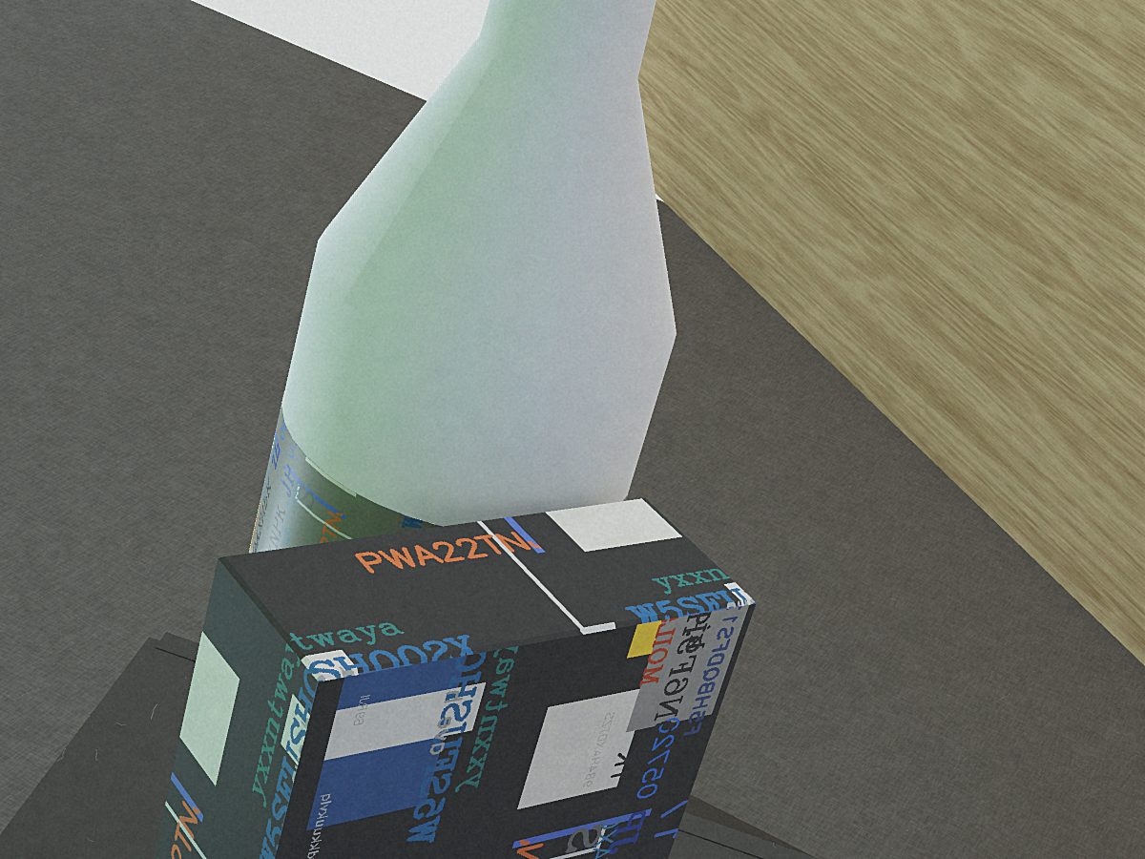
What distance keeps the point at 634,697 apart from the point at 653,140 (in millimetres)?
4833

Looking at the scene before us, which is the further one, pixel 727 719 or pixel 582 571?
pixel 727 719

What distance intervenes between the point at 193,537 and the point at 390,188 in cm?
314.5

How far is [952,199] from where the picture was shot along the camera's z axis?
14.240ft

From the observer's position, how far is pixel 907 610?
3902 mm

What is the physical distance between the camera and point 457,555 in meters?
0.44

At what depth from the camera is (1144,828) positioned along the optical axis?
351.3 cm

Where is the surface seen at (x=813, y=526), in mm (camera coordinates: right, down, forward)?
(417, 168, 4071)

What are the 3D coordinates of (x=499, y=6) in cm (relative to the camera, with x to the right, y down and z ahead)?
(-1.4, -8.1, 44.7)

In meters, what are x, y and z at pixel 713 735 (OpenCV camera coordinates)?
(0.206, 0.448, 3.442)

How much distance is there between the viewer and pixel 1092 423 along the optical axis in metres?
4.04

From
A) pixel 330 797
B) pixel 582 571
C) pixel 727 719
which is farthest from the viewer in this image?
pixel 727 719

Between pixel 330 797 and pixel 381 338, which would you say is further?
pixel 381 338

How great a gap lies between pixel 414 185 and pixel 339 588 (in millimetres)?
84

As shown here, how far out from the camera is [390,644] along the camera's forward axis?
1.335 feet

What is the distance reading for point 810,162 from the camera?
15.482ft

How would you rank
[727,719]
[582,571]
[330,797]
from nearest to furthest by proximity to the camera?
[330,797], [582,571], [727,719]

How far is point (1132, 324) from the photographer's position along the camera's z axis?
394.6 cm

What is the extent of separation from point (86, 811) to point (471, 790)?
196 mm

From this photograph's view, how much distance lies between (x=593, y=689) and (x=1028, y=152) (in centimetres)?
384.6

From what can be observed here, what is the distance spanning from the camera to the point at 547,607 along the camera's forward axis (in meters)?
0.43

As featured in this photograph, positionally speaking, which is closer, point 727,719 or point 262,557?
point 262,557

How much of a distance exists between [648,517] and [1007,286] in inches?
150.97
